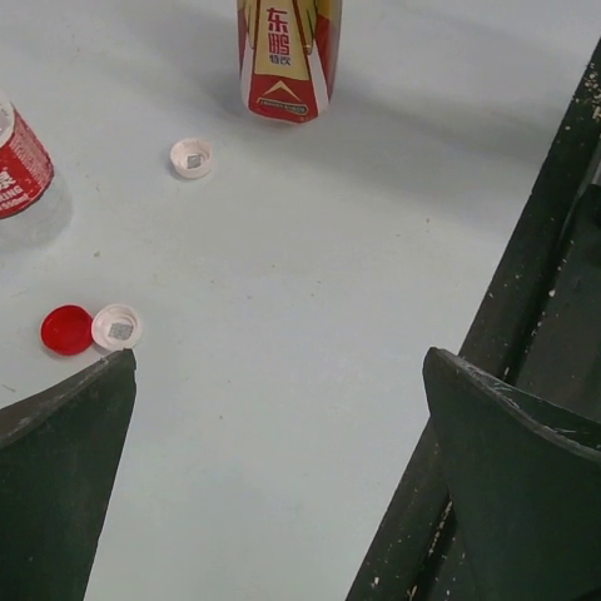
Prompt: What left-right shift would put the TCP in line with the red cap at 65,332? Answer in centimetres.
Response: 14.0 centimetres to the left

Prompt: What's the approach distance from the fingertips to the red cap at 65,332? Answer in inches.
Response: 4.1 inches

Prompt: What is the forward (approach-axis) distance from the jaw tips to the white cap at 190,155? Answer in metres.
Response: 0.243 metres

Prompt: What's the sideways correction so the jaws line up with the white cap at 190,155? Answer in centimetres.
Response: 7.0 centimetres to the left

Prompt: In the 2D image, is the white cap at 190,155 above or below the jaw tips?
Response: Above

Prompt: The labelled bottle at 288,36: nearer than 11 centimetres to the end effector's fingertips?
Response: No

